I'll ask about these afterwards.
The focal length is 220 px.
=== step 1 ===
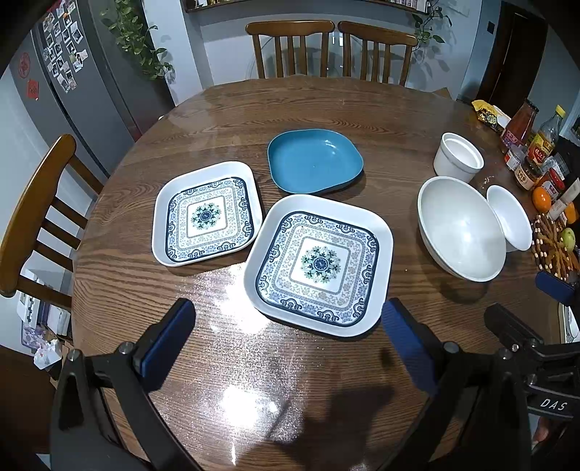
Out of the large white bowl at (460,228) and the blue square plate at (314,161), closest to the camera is the large white bowl.
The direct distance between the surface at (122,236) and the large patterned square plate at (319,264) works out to 11.8 inches.
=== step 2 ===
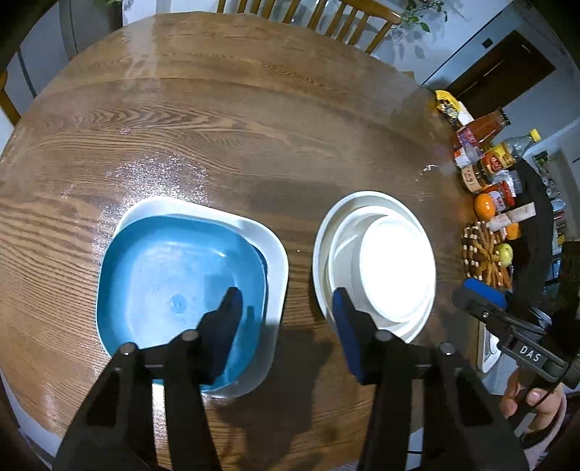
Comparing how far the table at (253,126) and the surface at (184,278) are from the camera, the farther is the table at (253,126).
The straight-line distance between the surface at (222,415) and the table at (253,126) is 11.9 inches.
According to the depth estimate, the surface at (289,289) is 7.9 inches from the camera.
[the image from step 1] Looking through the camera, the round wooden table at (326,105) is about 16.2 inches away.
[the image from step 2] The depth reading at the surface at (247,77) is 10.1 inches.
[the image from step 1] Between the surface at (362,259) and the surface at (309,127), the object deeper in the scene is the surface at (309,127).
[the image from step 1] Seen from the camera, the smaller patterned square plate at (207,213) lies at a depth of 10.9 inches.
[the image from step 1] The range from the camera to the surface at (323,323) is 8.1 inches.
